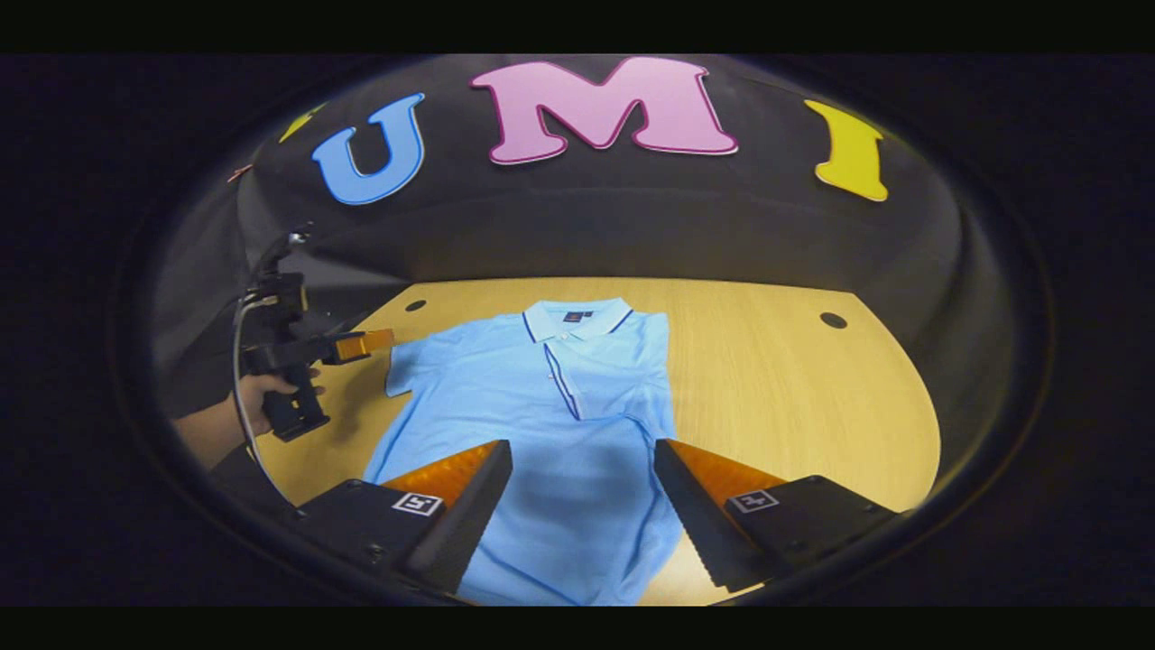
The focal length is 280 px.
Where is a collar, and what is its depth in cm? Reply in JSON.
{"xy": [611, 310], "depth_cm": 46.6}
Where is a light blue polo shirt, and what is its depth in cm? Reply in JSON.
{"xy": [543, 377], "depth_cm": 36.5}
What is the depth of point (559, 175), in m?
0.36
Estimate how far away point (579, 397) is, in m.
0.33
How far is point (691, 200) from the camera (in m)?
0.36
